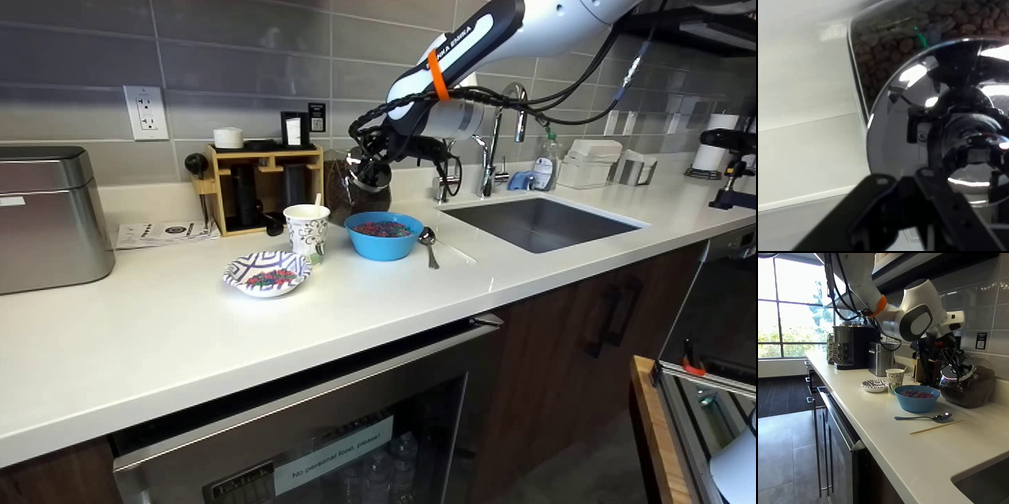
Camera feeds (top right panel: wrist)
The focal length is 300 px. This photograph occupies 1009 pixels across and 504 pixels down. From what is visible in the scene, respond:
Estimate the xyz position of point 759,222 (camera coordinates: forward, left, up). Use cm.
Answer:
(38.4, 14.8, -11.7)

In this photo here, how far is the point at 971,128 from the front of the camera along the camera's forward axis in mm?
153

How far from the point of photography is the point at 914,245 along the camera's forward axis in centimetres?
33.6

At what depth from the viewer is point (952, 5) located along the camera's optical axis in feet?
0.649

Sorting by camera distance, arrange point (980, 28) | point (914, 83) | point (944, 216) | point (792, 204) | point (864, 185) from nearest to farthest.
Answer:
point (944, 216), point (864, 185), point (914, 83), point (980, 28), point (792, 204)

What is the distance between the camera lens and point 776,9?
0.260 meters

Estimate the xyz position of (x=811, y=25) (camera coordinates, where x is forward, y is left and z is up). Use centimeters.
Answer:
(27.7, 6.2, 8.8)

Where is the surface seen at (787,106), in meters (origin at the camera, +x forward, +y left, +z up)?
(0.377, 0.112, 0.022)

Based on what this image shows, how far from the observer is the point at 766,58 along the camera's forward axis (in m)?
0.305

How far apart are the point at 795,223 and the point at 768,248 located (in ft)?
0.128

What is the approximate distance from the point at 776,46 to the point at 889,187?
227 mm

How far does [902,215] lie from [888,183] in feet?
0.046

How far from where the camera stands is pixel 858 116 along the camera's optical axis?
1.317 ft

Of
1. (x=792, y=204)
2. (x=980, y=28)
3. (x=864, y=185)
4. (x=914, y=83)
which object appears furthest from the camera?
(x=792, y=204)

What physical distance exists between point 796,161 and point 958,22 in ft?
0.902

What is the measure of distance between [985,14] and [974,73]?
0.055 meters

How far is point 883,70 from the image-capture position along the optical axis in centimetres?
19.8

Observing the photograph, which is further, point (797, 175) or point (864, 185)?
point (797, 175)

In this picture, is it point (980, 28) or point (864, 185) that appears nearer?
point (864, 185)

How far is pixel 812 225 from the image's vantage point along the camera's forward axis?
1.214 ft

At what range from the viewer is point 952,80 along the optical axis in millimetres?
167

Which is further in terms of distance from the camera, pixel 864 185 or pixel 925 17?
pixel 925 17

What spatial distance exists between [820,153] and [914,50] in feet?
0.761
